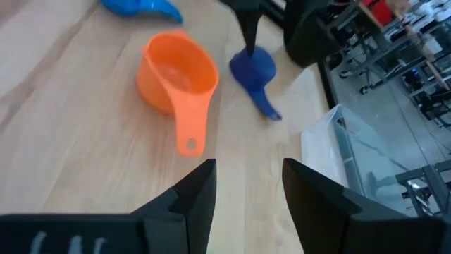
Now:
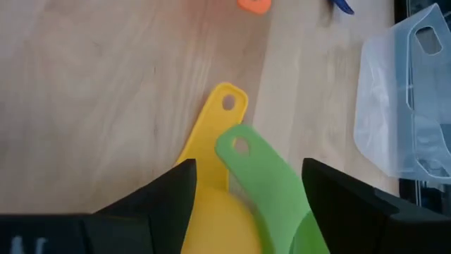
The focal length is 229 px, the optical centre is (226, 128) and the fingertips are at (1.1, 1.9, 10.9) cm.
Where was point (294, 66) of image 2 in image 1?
[240, 170]
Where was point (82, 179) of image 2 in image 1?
out of view
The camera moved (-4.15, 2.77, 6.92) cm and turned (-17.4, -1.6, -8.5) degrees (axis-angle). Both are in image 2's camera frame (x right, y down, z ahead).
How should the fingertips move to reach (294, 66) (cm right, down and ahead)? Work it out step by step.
Same point in image 1: (240, 170)
Lens distortion: small
Corrected for the turn = (240, 170) rotated by (17.4, 1.6, 8.5) degrees = (245, 102)
Disparity in x = 245 - 294 = -49 px
Pixels from centre = 245 - 226 = 19 px
Depth = (focal length * move right - pixels from centre * move ahead) / disparity = (229 * (-4.15) - 19 * 6.92) / (-49) = (-950.35 - 131.48) / (-49) = -1081.83 / (-49) = 22.1 cm
Right of the camera = (x - centre x) * depth / focal length = (294 - 226) * 22.1 / 229 = 6.6 cm
Down from the camera = (y - centre y) * depth / focal length = (66 - 128) * 22.1 / 229 = -6.0 cm
Offset = (right, down, depth) - fingertips = (6.6, -6.0, 22.1) - (1.1, 1.9, 10.9) = (5.5, -7.9, 11.2) cm
Between the fingers? no
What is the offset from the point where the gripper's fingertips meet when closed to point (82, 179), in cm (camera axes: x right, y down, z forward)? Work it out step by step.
Same point in image 1: out of view, so can't triangulate
Depth ≈ 10.6 cm
Right of the camera = (x - centre x) * depth / focal length = (82 - 226) * 10.6 / 229 = -6.7 cm
Down from the camera = (y - centre y) * depth / focal length = (179 - 128) * 10.6 / 229 = 2.4 cm
Offset = (right, down, depth) - fingertips = (-6.7, 2.4, 10.6) - (1.1, 1.9, 10.9) = (-7.8, 0.5, -0.3) cm
Between the fingers? no
